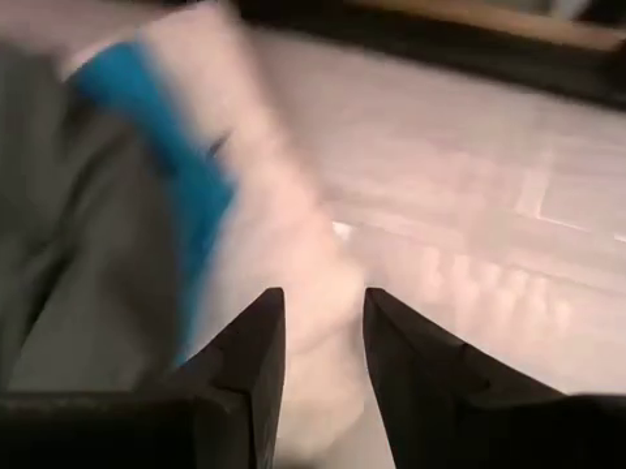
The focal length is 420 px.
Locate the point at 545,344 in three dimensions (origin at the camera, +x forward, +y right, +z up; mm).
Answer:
(214, 113, -54)

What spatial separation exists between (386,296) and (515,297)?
0.15m

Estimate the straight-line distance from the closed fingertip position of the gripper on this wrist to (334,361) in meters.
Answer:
0.10

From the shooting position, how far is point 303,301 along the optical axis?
0.669ft

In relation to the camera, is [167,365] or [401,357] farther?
[167,365]

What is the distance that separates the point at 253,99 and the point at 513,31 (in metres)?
0.15

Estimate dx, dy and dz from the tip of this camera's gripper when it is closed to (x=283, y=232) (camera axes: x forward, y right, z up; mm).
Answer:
(103, -17, 20)

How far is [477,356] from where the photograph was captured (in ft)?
0.23

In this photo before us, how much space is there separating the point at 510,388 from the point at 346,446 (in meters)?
0.17

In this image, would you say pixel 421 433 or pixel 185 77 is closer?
pixel 421 433

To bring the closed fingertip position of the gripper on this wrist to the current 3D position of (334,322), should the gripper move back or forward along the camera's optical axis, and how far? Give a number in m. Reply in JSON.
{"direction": "forward", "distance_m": 0.096}

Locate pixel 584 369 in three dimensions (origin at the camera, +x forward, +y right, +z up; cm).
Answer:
(21.1, 13.0, -6.5)

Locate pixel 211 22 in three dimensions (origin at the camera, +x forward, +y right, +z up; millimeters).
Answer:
(239, -58, 122)

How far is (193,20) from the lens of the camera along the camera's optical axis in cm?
23.6

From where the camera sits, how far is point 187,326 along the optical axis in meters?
0.20

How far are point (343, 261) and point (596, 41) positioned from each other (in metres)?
0.18

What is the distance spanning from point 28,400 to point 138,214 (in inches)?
7.54

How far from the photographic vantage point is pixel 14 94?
22.0 cm

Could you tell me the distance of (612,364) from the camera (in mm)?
210

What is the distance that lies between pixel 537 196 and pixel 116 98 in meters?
0.23

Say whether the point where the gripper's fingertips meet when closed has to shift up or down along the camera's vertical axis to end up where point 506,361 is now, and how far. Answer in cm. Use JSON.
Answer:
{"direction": "down", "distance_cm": 4.4}

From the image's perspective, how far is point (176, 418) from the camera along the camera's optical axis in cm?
3.4

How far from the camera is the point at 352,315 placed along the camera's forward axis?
0.21m

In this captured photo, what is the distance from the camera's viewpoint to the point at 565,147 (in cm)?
23.1

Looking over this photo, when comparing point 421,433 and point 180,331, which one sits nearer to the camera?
point 421,433
